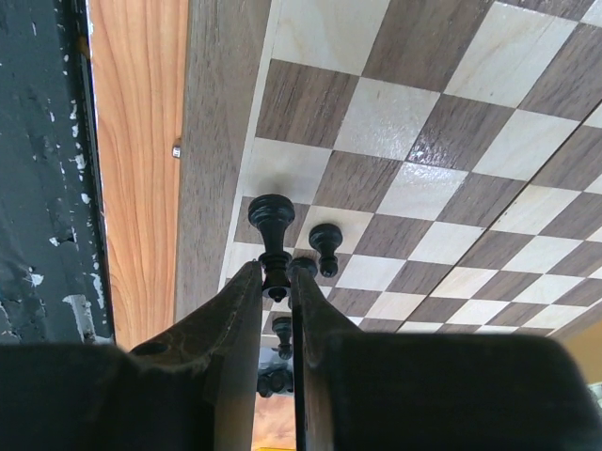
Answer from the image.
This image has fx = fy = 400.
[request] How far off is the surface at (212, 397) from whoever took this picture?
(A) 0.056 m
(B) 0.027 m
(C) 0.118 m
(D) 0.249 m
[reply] A
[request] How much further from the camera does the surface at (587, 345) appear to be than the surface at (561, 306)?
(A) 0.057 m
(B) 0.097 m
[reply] A
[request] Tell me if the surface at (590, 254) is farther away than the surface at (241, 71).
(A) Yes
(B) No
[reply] A
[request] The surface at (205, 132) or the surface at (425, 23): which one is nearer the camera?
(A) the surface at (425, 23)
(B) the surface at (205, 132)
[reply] A
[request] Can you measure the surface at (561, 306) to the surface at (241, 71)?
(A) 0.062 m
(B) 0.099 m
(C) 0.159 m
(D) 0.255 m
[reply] D
